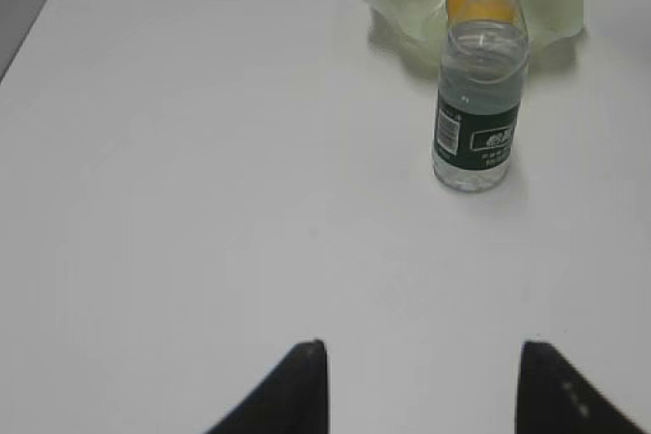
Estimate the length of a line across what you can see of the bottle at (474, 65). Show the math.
Physical size ≈ 5.3 cm
Edge pixels: (442, 62), (525, 72)
Size in pixels = √((525 − 442)² + (72 − 62)²) = 84 px
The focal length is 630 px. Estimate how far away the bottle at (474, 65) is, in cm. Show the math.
Distance = focal length × physical size ÷ size in pixels = 630 × 5.3 ÷ 84 = 39.8 cm
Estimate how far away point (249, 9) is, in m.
0.631
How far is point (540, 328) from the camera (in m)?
0.397
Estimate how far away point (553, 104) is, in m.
0.545
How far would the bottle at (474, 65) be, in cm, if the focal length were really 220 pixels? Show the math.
Distance = focal length × physical size ÷ size in pixels = 220 × 5.3 ÷ 84 = 13.9 cm
